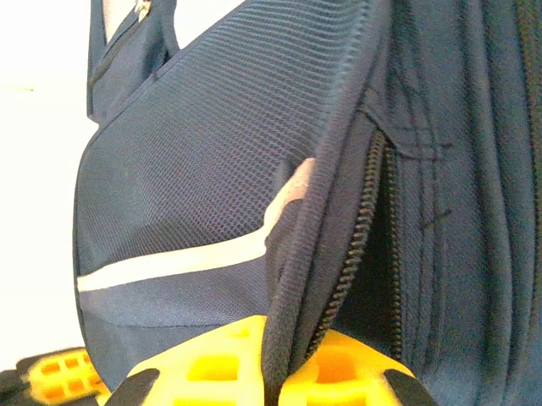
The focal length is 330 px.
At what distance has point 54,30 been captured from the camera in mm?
513

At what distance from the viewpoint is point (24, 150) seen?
0.638 metres

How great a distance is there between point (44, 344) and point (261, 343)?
2.362 ft

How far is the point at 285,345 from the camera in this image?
0.065 metres

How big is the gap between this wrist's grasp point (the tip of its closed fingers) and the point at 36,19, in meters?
0.608

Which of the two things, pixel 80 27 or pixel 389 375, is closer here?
pixel 389 375

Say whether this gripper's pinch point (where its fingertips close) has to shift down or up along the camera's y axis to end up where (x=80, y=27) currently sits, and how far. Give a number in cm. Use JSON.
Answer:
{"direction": "up", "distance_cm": 29.0}

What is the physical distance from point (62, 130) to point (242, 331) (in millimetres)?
613

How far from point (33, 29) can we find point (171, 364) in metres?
0.633

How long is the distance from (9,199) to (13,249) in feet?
0.313

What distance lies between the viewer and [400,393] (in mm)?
56

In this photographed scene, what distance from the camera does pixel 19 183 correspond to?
0.627 meters

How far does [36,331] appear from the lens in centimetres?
60.4

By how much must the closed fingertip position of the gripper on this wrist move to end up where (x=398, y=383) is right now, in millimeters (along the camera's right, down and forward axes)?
(22, -3, -35)

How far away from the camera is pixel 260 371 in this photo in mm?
63

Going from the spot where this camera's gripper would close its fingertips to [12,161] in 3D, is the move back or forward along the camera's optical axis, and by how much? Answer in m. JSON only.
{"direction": "forward", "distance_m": 0.532}

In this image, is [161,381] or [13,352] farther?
[13,352]

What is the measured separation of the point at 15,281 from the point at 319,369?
71.9 cm

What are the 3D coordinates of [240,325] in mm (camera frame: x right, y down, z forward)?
(-8, 31, 83)

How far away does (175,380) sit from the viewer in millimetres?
60

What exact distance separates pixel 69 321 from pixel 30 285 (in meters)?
0.099

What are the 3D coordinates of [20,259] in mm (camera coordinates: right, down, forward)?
(-468, 105, 608)

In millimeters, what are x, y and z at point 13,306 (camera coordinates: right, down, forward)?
(-466, 187, 589)

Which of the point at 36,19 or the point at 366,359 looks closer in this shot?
the point at 366,359

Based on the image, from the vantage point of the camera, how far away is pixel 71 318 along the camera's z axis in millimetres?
639
